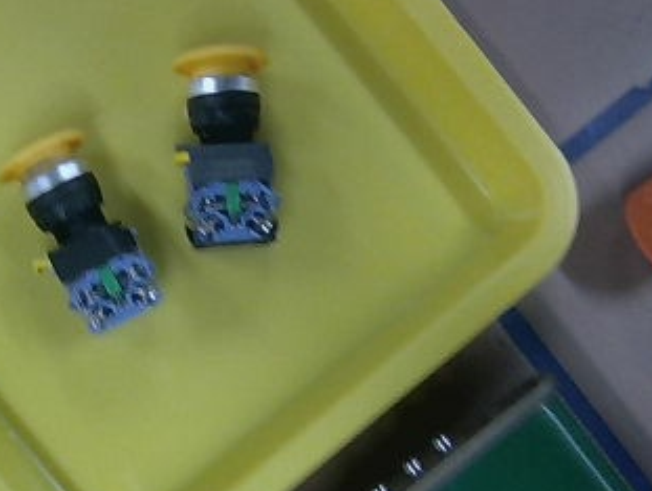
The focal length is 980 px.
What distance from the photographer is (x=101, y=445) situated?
1.249ft

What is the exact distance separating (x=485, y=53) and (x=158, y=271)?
16.8 centimetres

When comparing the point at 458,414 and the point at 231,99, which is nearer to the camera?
the point at 231,99

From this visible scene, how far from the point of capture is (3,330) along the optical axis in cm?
37.9

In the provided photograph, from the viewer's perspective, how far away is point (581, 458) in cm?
34.7

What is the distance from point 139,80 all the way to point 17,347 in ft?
0.39

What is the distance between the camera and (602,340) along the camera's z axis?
424 millimetres

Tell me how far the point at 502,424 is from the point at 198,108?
165mm

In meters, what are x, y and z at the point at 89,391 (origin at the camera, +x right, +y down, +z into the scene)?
(-0.095, 0.058, 0.383)

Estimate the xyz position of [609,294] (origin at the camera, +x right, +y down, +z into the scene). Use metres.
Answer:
(0.120, 0.021, 0.427)

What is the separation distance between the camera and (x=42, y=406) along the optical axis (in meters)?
0.38

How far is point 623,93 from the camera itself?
0.44 m

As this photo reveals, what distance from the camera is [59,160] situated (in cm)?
36.4

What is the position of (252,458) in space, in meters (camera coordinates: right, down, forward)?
(-0.028, 0.083, 0.374)

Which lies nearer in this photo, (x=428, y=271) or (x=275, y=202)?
(x=275, y=202)

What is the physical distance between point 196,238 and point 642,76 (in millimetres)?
210

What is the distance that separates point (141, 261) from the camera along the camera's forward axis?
1.198ft

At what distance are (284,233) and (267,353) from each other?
5.0 cm

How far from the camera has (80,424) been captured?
14.97 inches
